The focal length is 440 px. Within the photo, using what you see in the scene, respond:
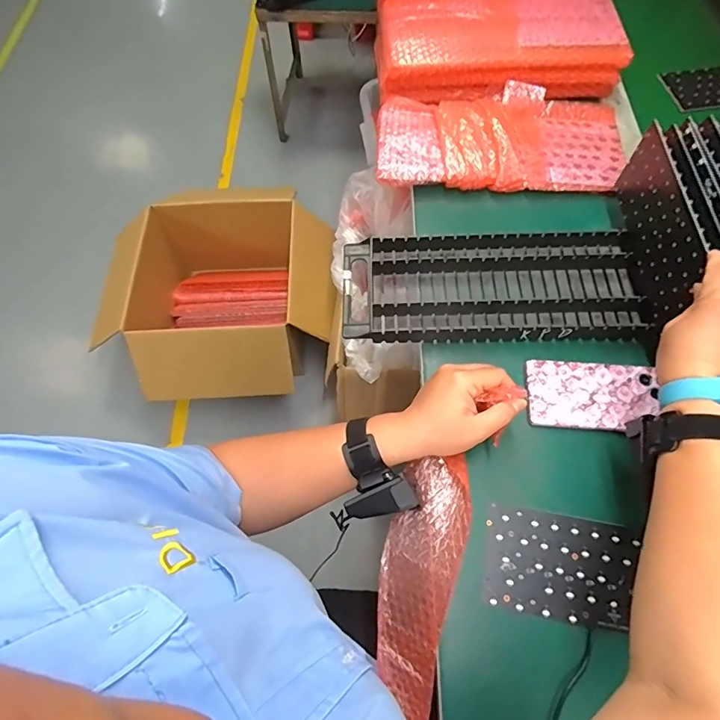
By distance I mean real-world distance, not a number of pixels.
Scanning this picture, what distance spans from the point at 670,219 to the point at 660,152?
82 millimetres

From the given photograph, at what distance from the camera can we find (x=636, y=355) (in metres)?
0.504

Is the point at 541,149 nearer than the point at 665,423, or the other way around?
the point at 665,423

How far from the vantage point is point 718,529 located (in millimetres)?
284

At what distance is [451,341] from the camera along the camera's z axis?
20.54 inches

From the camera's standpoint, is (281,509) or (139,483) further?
(281,509)

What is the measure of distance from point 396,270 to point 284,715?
0.452 m

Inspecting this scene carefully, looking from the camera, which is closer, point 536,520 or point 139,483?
point 139,483

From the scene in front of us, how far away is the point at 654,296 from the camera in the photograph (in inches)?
19.04

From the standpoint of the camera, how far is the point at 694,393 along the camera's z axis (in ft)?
1.133

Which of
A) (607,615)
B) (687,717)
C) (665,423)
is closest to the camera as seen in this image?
(687,717)

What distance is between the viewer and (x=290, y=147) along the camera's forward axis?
1762mm

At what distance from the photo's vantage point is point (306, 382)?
1.289 meters

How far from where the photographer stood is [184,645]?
0.628 ft

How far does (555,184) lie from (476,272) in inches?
7.25

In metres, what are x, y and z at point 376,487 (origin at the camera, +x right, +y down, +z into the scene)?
(0.017, 0.128, 0.439)

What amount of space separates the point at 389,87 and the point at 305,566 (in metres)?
0.893

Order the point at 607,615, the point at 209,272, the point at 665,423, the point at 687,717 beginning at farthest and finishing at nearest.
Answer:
the point at 209,272
the point at 607,615
the point at 665,423
the point at 687,717

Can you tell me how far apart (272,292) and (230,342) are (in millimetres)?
283

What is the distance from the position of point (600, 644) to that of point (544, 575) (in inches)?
2.62

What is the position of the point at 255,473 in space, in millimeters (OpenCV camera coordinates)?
(-107, 117, 447)

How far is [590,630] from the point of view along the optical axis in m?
0.393

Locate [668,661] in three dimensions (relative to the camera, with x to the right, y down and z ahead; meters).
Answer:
(0.183, 0.179, 0.259)
